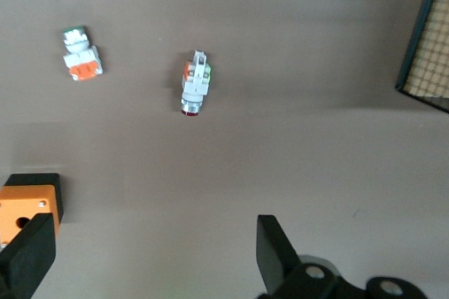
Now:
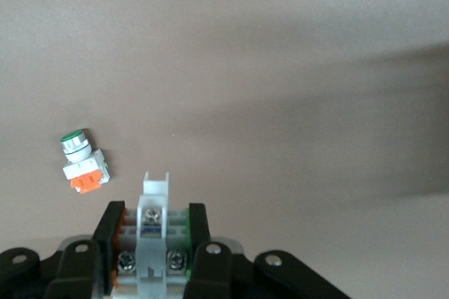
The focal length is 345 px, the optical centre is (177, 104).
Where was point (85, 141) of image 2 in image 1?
[84, 36]
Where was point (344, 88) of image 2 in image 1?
[302, 14]
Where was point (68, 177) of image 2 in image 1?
[68, 65]
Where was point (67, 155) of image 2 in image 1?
[68, 46]
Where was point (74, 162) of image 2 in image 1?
[74, 52]
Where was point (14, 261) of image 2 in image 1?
on the gripper
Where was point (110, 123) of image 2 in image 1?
[106, 23]
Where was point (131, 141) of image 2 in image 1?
[123, 41]
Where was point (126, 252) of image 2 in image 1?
moved
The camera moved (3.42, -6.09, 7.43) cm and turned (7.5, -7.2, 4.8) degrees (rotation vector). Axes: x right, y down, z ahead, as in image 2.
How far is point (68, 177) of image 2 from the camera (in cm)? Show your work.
Same point in image 1: (68, 65)
Lens distortion: small
With the camera's turn undone = (68, 65) rotated by (-7.5, 7.2, -4.8) degrees = (114, 118)
Shift in y = 118 - 177 = -59 px
Pixels from centre = 118 - 104 = 14 px
Depth = (focal length × move down - pixels from centre × move ahead) / shift = (345 × (-6.09) - 14 × 7.43) / (-59) = (-2101.05 - 104.02) / (-59) = -2205.07 / (-59) = 37.4 cm
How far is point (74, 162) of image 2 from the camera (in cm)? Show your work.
Same point in image 1: (74, 52)
Lens distortion: small
With the camera's turn undone = (74, 52) rotated by (-7.5, 7.2, -4.8) degrees = (119, 105)
Shift in y = 105 - 162 = -57 px
Pixels from centre = 105 - 104 = 1 px
Depth = (focal length × move down - pixels from centre × move ahead) / shift = (345 × (-6.09) - 1 × 7.43) / (-57) = (-2101.05 - 7.43) / (-57) = -2108.48 / (-57) = 37.0 cm
